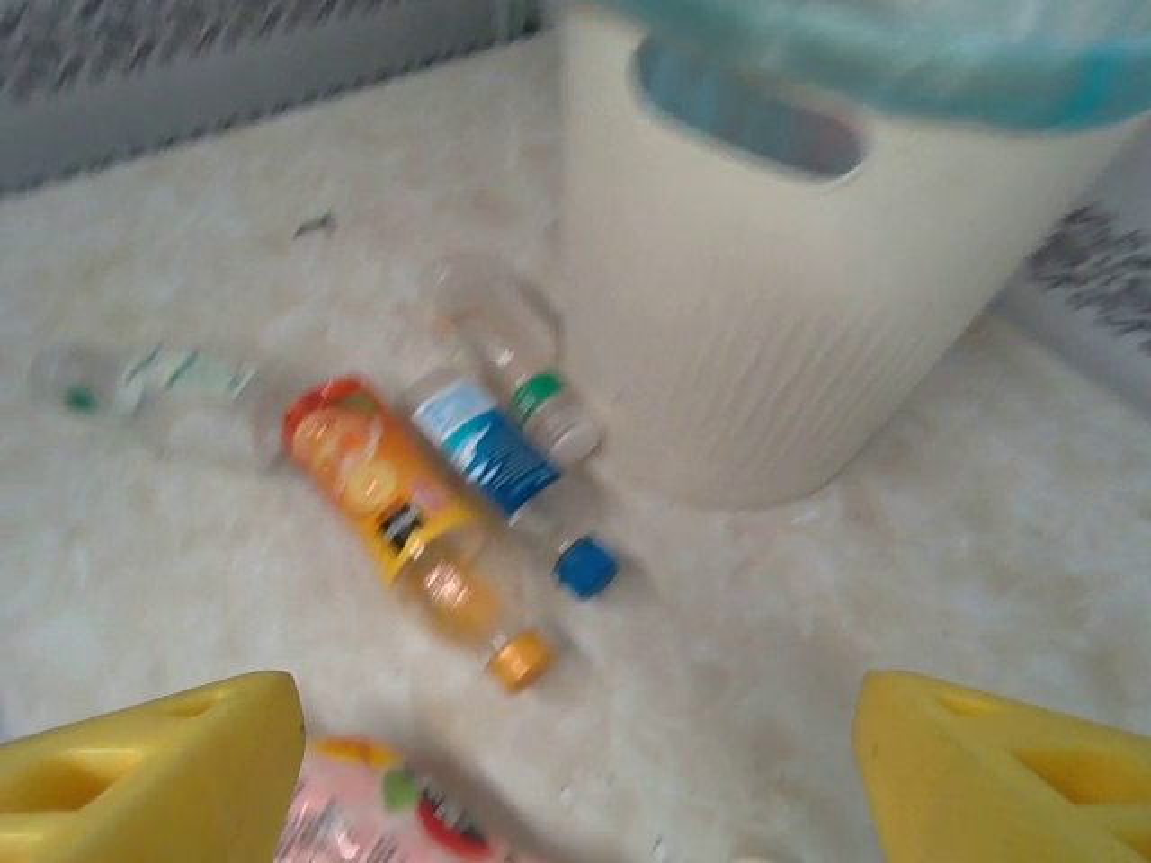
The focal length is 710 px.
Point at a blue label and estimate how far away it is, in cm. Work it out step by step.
Position in the image: (493, 457)
Edge pixels: (457, 470), (509, 423)
Size in pixels = √((509 - 457)² + (470 - 423)²) = 70 px
Actual size ≈ 4.0 cm
Depth = focal length × actual size / size in pixels = 710 × 4.0 / 70 = 40.6 cm
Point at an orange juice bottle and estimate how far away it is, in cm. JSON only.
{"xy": [428, 543], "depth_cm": 35.4}
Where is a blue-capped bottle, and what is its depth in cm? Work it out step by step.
Position in the image: (450, 405)
Edge pixels: (422, 378), (613, 579)
Size in pixels = √((613 - 422)² + (579 - 378)²) = 277 px
Actual size ≈ 16.3 cm
Depth = focal length × actual size / size in pixels = 710 × 16.3 / 277 = 41.8 cm
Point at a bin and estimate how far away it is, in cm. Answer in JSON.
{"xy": [781, 247], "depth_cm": 27.4}
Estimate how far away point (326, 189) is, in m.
0.598
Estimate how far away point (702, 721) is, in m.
0.375
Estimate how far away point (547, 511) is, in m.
0.438
